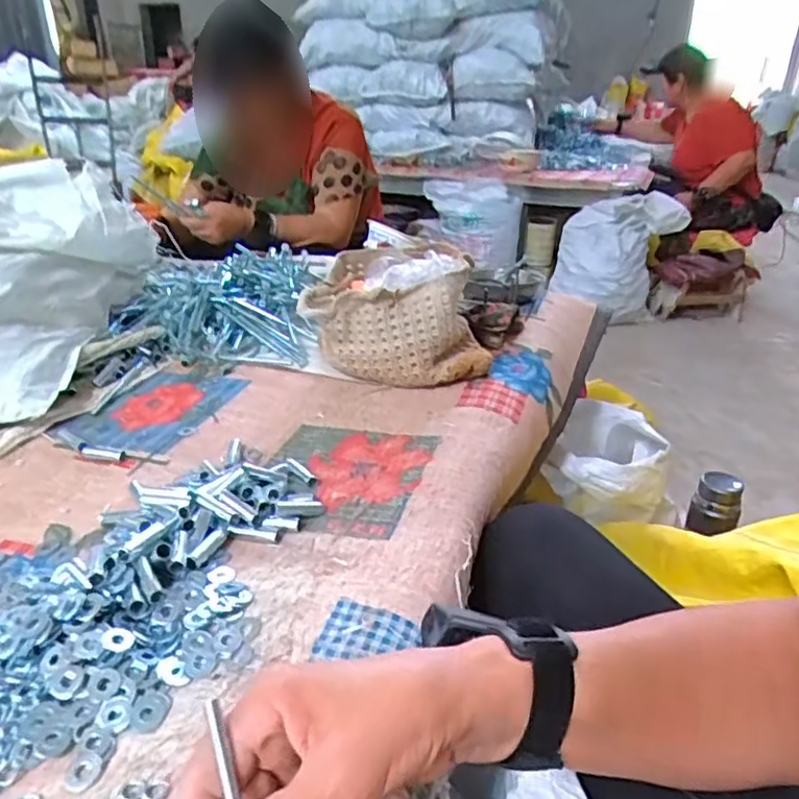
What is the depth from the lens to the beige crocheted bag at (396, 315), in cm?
78.0
